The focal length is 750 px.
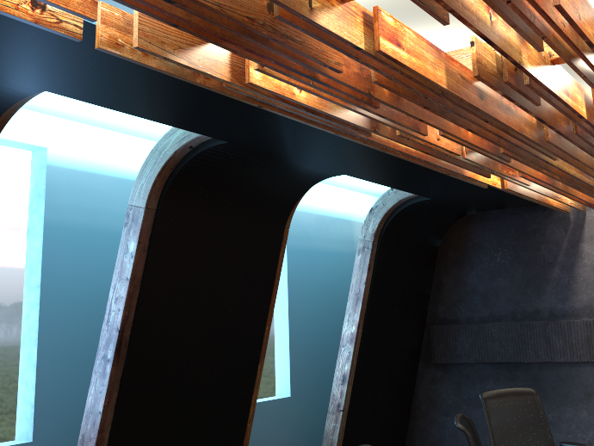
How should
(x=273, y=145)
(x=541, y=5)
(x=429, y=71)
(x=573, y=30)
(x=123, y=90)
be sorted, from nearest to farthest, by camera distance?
(x=541, y=5), (x=573, y=30), (x=429, y=71), (x=123, y=90), (x=273, y=145)

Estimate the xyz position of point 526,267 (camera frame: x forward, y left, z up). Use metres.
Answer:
(8.78, -2.68, -0.51)

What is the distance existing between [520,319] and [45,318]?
17.4 feet

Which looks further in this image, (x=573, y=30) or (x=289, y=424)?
(x=289, y=424)

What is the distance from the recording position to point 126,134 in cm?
692

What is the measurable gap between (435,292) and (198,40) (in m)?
6.66

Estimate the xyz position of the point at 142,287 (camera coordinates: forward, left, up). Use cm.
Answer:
(548, 109, -44)

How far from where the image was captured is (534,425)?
6254mm

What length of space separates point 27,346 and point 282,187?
232 centimetres

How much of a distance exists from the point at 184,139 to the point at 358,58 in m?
2.25

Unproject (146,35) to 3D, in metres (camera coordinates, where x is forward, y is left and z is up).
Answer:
(3.06, 0.62, 0.77)

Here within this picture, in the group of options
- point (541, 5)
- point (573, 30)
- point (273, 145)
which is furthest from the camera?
point (273, 145)

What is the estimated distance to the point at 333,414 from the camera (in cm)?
818

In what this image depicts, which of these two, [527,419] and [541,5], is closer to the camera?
[541,5]

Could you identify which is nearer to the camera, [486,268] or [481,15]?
[481,15]

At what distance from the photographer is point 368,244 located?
8.12 meters

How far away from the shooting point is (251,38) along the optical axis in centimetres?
296

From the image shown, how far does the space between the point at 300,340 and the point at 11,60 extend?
5919mm

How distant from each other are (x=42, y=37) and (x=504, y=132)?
2775 mm

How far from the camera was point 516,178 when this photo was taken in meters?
6.22

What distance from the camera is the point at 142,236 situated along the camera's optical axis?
5.42m

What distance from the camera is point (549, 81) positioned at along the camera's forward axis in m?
3.75

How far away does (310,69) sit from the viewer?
3335mm
